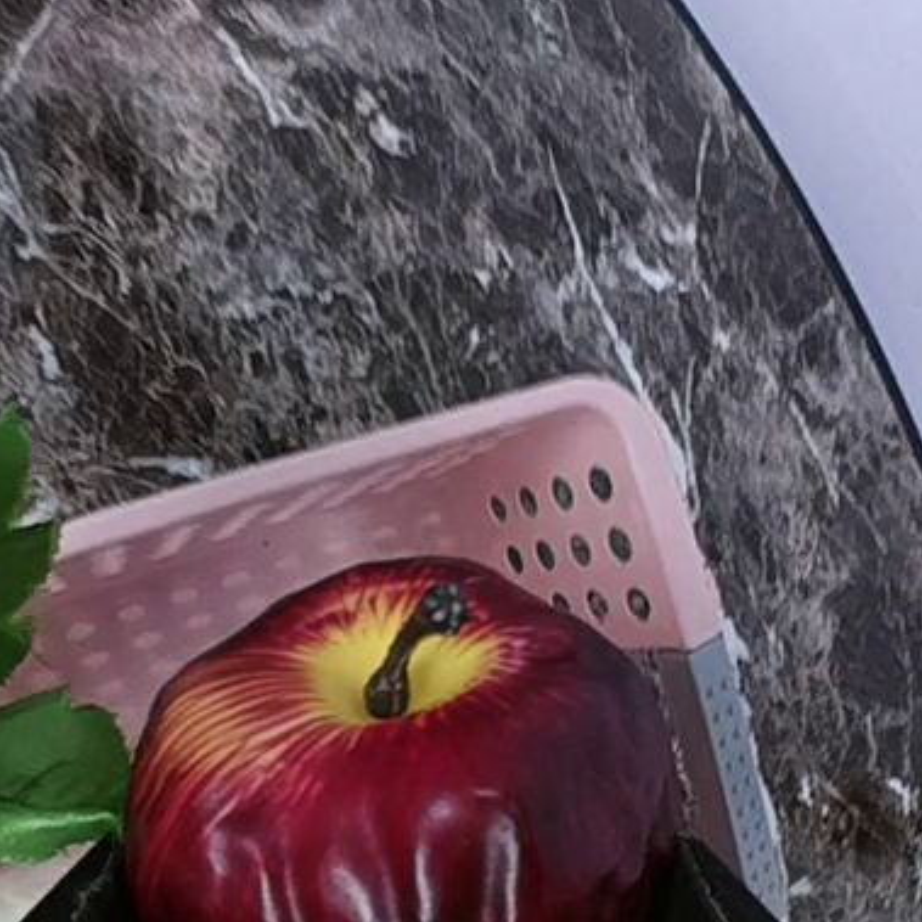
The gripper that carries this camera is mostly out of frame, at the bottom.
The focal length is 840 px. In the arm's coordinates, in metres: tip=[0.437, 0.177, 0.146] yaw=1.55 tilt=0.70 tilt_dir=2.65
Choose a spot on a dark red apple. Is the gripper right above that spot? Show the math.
Dark red apple: pixel (405, 816)
Going straight down, the gripper lands at: (401, 884)
Gap right in the image ≈ -0.008 m
Gap up in the image ≈ 0.015 m
Image right, in the arm's axes = (cos(yaw), sin(yaw)) = (cos(1.55), sin(1.55)) = (0.021, 1.000)
Image up, in the arm's axes = (-sin(yaw), cos(yaw)) = (-1.000, 0.021)
Move = gap right · image right + gap up · image up = -0.008 · (0.021, 1.000) + 0.015 · (-1.000, 0.021) = (-0.015, -0.008) m
New position = tip + move = (0.437, 0.177) + (-0.015, -0.008) = (0.422, 0.169) m
Distance to move = √((-0.015)² + (-0.008)²) = 0.017 m
Lined up (within 0.02 m)? 0.017 < 0.02, so yes
